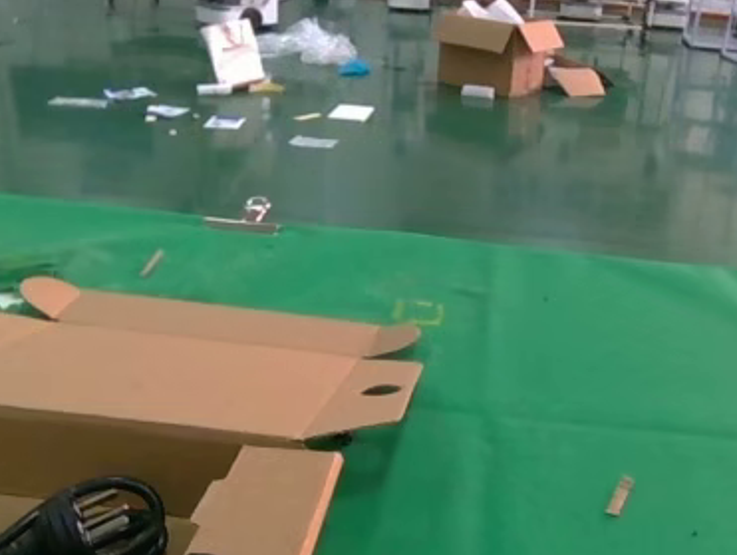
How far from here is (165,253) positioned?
715 mm

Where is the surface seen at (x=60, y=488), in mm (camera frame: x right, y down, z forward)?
(-160, 110, 431)

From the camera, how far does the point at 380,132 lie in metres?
3.493

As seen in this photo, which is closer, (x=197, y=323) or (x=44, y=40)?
(x=197, y=323)

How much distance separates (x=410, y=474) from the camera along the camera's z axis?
458 millimetres

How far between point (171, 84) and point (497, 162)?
181.0cm

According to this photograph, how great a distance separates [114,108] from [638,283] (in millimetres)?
3339

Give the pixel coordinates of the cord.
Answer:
[30, 548]

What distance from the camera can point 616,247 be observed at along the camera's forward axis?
252.9 cm

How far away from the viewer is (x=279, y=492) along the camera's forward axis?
0.365 metres

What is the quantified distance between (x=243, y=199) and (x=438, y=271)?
215.6 centimetres

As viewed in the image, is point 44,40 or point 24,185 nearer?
point 24,185

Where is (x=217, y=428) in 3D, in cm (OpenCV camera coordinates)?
(-7.5, 7.6, 40.7)

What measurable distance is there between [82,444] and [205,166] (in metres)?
2.713

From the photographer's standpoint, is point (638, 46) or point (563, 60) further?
point (638, 46)

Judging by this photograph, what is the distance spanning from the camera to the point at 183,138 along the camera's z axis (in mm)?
3307

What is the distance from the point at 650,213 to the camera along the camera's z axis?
278.4 cm

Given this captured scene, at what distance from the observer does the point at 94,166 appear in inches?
117.64
